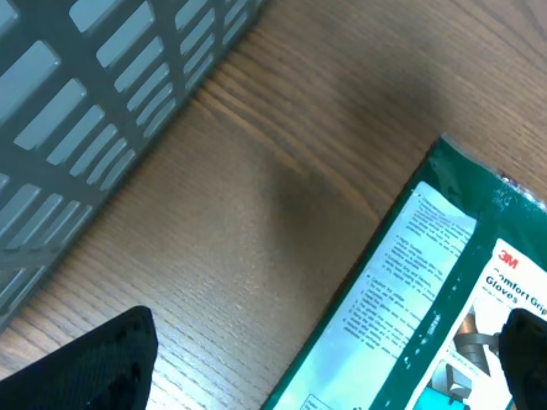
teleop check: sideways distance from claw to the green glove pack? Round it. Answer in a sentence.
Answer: The off-center distance of the green glove pack from the gripper centerline is 11 cm right.
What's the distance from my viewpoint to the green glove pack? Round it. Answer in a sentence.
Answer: Seen from the camera, the green glove pack lies at a depth of 28 cm.
